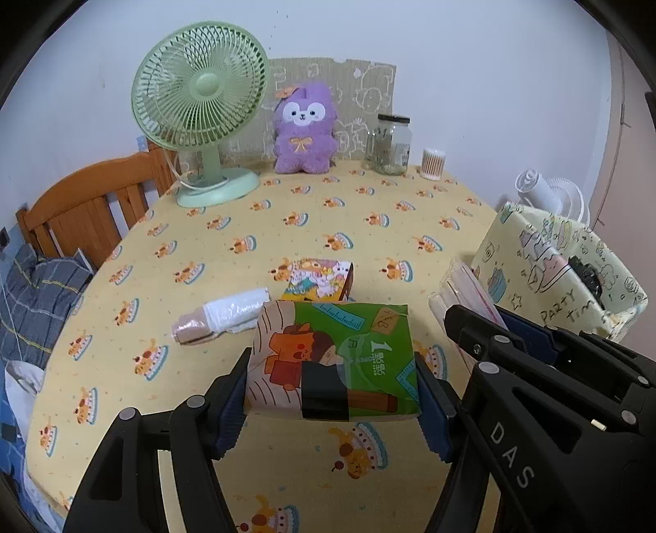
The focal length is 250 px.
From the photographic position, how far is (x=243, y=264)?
0.270 meters

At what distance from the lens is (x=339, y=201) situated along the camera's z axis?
395mm

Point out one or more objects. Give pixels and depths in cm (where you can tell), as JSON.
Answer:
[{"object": "purple plush", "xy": [304, 131], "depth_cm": 44.7}, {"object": "cotton swab cup", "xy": [433, 163], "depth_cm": 50.4}, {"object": "glass jar", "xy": [390, 142]}, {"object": "rolled white bag", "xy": [224, 317], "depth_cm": 19.6}, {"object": "green fan", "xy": [201, 111], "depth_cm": 25.5}, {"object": "green tissue pack", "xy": [334, 361], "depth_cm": 10.0}]

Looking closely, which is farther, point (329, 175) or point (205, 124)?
point (329, 175)

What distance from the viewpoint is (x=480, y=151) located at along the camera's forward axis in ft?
1.909

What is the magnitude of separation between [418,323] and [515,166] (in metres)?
0.801

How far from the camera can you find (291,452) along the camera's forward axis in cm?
13.3

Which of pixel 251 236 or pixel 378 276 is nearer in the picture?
pixel 378 276

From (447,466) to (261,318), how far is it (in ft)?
0.495

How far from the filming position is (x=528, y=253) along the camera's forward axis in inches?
6.38

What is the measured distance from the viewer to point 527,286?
165mm

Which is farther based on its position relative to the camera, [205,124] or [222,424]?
[205,124]

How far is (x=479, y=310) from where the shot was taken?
0.118 metres

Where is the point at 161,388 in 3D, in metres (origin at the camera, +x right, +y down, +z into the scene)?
(-0.133, 0.081, 0.155)

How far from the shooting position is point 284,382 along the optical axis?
0.307 ft

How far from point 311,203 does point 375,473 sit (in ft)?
1.203

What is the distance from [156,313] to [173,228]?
0.187 metres

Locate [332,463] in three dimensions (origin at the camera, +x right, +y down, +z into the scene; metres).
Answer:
(0.001, 0.110, 0.129)
